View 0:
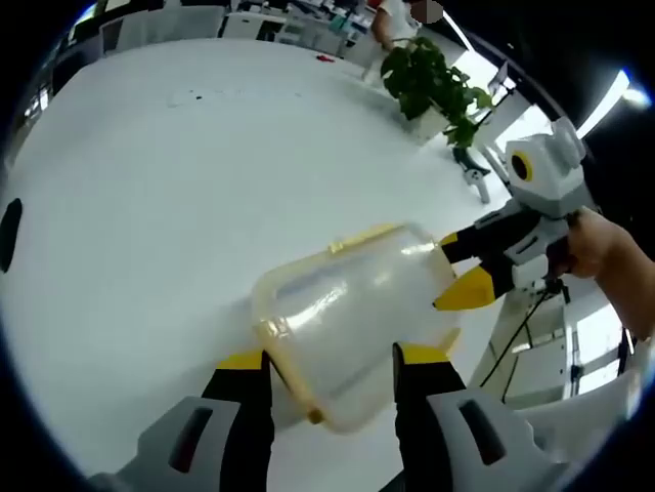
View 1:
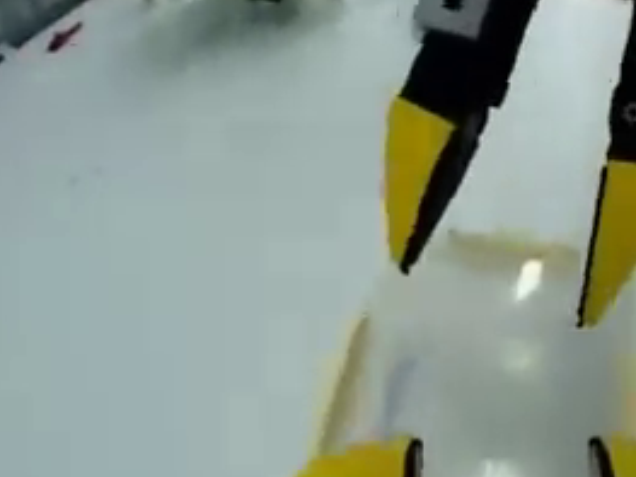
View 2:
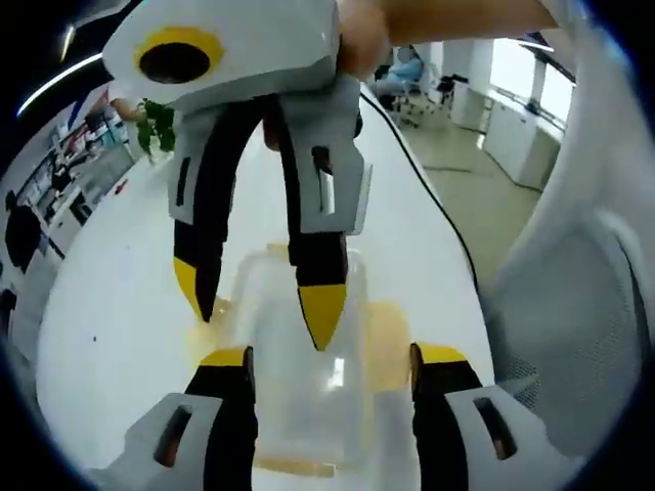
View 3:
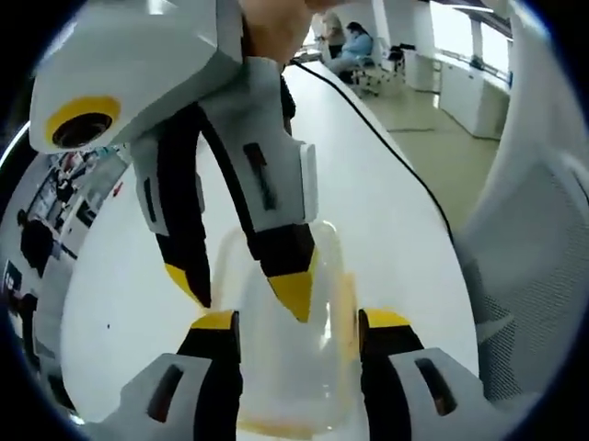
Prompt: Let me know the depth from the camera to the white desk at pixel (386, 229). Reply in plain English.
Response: Relative to the camera, the white desk at pixel (386, 229) sits at a depth of 22.3 centimetres.

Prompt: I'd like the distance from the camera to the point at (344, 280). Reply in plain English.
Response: The z-distance from the camera to the point at (344, 280) is 19.9 centimetres.

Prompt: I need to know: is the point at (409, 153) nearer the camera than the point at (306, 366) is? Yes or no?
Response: No.

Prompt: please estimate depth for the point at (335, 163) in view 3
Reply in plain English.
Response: By my estimate, the point at (335, 163) in view 3 is 31.7 centimetres from the camera.

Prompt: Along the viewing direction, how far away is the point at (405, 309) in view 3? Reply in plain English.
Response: The point at (405, 309) in view 3 is at a depth of 16.3 centimetres.

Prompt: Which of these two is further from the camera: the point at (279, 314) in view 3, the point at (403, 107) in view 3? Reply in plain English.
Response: Measured from the camera, the farther of the point at (279, 314) in view 3 and the point at (403, 107) in view 3 is the point at (403, 107) in view 3.

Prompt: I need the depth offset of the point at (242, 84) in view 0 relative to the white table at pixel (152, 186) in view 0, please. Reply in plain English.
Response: The point at (242, 84) in view 0 is farther from the camera than the white table at pixel (152, 186) in view 0 by 14.9 centimetres.

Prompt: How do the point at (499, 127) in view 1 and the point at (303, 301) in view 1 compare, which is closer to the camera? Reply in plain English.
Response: Weighing the point at (499, 127) in view 1 against the point at (303, 301) in view 1 for camera distance, the nearer is the point at (303, 301) in view 1.

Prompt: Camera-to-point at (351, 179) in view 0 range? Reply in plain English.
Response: From where the picture was taken, the point at (351, 179) in view 0 is about 30.3 centimetres away.

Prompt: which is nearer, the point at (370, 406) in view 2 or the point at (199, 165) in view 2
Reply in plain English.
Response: Weighing the point at (370, 406) in view 2 against the point at (199, 165) in view 2 for camera distance, the nearer is the point at (199, 165) in view 2.

